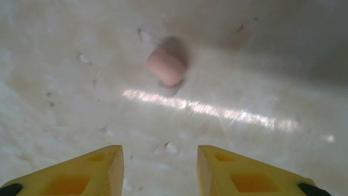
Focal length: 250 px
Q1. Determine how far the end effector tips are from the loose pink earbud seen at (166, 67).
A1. 5.1 cm.

